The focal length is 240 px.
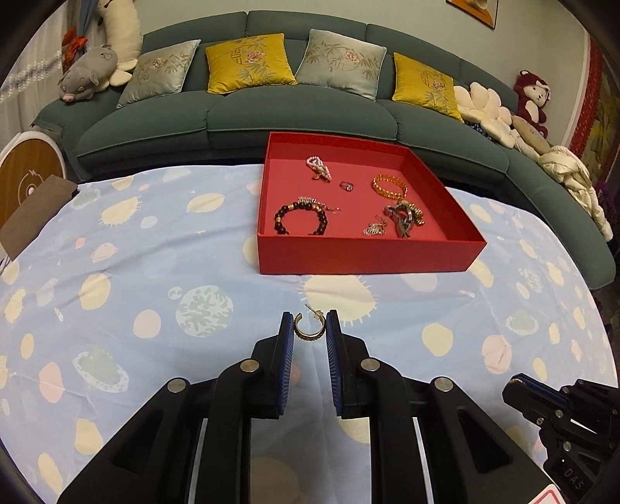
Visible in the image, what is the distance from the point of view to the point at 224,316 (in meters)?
0.184

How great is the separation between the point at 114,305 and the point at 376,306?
0.245 meters

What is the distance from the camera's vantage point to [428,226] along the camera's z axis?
0.296 metres

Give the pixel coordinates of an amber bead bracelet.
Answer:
(389, 185)

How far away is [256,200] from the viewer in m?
0.287

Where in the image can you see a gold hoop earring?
(306, 330)

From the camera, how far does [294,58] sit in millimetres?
916

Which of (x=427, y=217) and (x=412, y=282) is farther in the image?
(x=427, y=217)

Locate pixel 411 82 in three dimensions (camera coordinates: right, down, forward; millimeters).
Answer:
(524, -935, 923)

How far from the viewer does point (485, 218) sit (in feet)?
1.128

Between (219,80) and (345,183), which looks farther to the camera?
(219,80)

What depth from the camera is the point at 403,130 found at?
0.777 m

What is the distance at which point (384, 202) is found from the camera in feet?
1.049

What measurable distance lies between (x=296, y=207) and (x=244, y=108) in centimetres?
66.7

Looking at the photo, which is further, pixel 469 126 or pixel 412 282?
pixel 469 126

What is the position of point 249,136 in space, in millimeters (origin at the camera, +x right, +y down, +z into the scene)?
(-214, -427, 732)

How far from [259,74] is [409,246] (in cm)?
110.0

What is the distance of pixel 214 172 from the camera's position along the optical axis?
1.078 ft

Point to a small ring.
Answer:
(346, 186)

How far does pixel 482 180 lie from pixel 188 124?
1294mm

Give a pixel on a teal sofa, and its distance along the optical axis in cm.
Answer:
(240, 124), 70.2 cm

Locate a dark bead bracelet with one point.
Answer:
(302,219)
